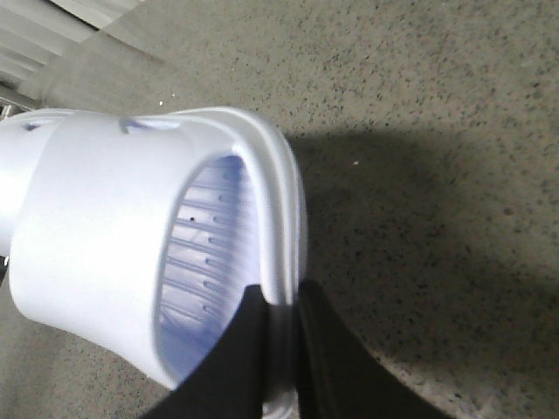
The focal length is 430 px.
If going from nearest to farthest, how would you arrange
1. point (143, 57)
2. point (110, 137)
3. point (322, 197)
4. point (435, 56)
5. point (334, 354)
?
point (334, 354) < point (110, 137) < point (435, 56) < point (322, 197) < point (143, 57)

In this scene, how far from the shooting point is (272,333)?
0.086 meters

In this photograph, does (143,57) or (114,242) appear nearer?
(114,242)

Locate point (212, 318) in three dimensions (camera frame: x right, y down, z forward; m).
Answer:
(-0.025, 0.042, 0.154)

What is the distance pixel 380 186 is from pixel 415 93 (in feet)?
0.172

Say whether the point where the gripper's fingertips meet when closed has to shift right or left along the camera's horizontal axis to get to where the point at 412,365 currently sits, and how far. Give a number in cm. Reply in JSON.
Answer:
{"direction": "right", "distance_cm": 5.4}

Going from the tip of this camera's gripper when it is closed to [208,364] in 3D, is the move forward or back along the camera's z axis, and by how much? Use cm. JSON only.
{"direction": "back", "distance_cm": 3.9}

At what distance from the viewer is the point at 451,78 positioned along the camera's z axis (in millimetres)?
213

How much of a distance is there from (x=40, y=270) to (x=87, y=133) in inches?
1.90

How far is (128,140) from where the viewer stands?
0.142m

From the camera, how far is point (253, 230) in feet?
0.490

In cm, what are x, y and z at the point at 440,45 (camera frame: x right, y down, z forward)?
(8.2, -8.1, 22.4)

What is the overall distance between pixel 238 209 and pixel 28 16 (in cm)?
94.2

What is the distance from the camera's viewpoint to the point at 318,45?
301mm

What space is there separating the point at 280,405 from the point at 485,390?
0.338 ft

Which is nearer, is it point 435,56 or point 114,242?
point 114,242

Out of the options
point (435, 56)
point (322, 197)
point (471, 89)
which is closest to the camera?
point (471, 89)

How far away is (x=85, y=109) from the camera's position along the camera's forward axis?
709mm

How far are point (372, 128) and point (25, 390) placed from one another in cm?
50.1

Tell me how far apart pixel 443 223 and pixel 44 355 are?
476 mm

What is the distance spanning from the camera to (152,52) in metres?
0.555

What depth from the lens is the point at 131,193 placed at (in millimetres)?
129

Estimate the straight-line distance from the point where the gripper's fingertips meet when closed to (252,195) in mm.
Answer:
47

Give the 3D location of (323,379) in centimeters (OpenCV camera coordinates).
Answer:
(0.7, 2.9, 7.1)

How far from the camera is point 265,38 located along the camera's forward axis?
1.176 feet

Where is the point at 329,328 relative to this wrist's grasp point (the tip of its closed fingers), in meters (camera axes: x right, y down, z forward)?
(0.009, -0.006, -0.029)

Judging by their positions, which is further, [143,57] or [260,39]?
[143,57]
